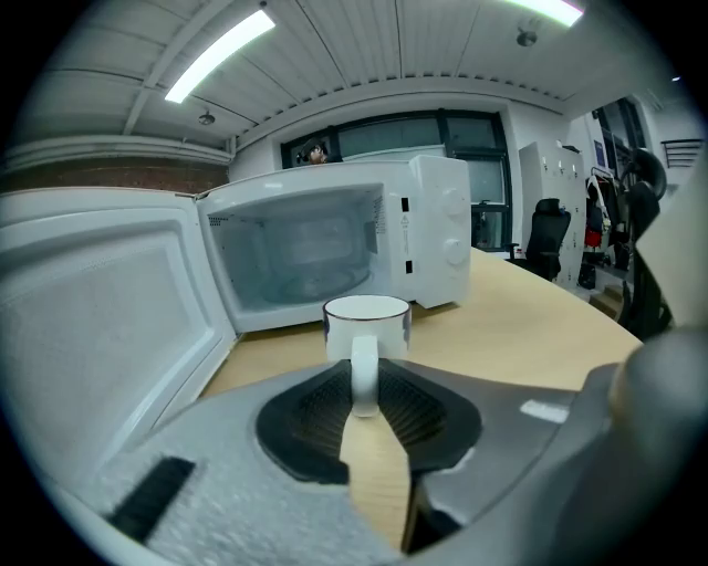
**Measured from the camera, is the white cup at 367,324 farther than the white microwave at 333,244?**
No

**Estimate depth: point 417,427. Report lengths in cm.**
Approximately 6.6 cm

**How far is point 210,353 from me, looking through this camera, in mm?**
Approximately 180 mm

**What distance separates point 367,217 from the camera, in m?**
Approximately 0.371 m

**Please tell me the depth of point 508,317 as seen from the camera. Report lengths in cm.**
Approximately 22.7 cm

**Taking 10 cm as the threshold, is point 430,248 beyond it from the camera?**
Yes

